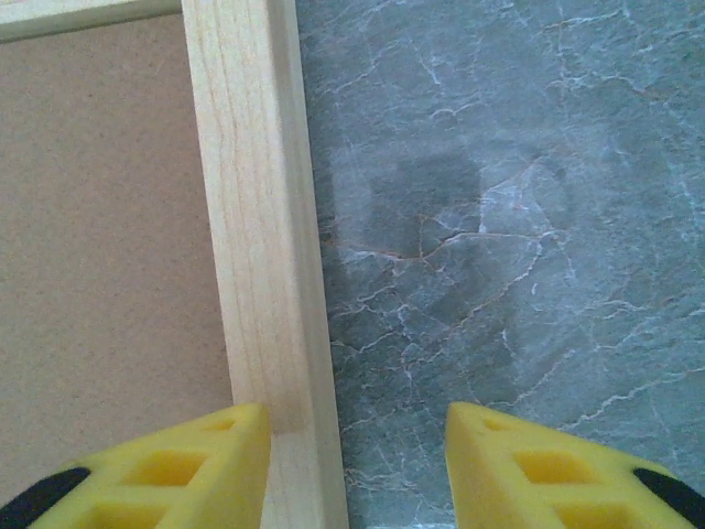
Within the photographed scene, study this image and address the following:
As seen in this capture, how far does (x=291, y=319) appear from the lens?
94 mm

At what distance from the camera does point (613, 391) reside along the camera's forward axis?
111 millimetres

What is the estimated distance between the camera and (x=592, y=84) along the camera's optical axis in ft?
0.334

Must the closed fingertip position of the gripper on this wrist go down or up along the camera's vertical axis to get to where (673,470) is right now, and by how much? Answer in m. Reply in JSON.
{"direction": "down", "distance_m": 0.019}

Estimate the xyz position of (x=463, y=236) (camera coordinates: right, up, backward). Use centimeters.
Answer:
(2.7, 0.6, -11.1)

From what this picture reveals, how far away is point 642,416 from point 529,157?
0.073 m

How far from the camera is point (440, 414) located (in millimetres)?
118

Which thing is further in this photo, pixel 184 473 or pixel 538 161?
pixel 538 161

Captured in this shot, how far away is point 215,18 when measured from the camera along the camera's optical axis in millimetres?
88

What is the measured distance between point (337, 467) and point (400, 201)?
0.242 ft

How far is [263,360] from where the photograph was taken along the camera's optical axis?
97mm

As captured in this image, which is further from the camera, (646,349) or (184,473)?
(646,349)

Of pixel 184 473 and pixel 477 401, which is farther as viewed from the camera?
pixel 477 401

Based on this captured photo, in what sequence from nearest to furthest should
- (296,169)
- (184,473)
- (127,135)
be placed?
(184,473), (296,169), (127,135)

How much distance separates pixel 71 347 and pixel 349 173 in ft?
0.336

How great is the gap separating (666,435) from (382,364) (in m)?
0.075

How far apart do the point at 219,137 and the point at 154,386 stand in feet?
0.274

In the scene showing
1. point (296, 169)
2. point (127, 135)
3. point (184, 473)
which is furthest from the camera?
point (127, 135)

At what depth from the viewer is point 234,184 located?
0.092 m

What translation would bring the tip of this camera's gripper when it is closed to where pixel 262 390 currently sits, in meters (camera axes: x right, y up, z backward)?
(-0.022, 0.006, -0.004)

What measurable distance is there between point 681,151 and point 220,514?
122 mm

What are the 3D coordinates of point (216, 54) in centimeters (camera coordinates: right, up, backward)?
(-2.9, 4.3, -8.9)

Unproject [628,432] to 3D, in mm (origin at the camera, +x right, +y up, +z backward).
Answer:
(71, -45, -111)

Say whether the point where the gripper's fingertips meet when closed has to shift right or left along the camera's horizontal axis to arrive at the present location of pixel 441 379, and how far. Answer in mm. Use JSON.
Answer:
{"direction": "right", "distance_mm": 22}

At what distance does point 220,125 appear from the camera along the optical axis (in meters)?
0.091

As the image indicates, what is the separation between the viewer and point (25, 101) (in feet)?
0.404

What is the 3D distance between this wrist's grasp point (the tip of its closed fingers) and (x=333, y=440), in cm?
2.6
